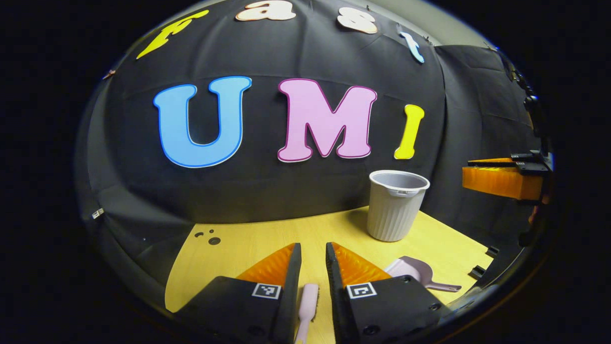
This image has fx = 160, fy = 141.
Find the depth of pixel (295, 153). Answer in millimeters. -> 463 millimeters
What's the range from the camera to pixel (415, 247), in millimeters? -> 393 millimeters
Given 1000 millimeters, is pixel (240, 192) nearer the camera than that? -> yes
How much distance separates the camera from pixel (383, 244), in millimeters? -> 444 millimeters
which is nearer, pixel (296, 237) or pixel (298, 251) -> pixel (298, 251)
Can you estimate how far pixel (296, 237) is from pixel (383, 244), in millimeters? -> 305 millimeters
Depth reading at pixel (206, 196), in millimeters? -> 438 millimeters
